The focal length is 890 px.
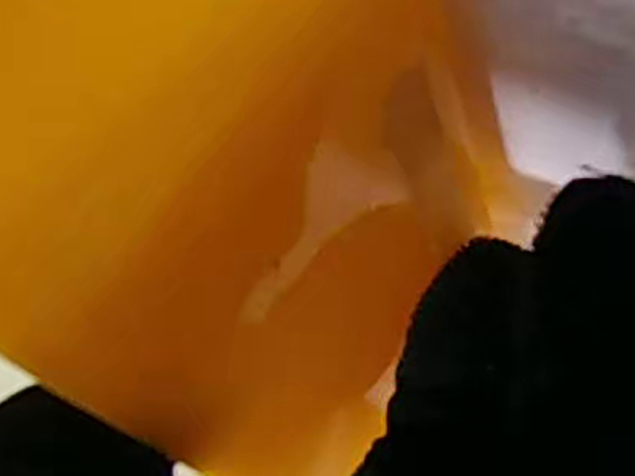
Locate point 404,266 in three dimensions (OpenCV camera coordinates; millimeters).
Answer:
(15, 5, 147)

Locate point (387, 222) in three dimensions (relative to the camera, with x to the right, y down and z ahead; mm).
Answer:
(12, -2, 142)

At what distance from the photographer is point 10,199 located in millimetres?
110

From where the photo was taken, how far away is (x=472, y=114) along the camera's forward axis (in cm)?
14.6

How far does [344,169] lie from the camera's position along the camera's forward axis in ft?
0.430

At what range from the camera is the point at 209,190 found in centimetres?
11.6

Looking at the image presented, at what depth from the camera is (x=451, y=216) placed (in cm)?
15.3

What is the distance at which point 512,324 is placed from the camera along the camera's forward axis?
112mm

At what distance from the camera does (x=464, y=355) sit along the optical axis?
0.370 ft

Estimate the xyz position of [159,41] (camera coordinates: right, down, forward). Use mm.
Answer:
(-17, -22, 112)

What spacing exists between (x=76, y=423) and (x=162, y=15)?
5.3cm

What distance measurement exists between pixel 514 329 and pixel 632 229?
2.0cm

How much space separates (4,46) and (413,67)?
0.053 metres

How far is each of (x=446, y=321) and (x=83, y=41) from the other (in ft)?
0.180

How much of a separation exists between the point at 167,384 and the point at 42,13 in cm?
4.7

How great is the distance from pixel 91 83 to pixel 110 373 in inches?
1.37

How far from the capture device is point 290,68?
0.394 ft

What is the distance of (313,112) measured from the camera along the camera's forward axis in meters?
0.124
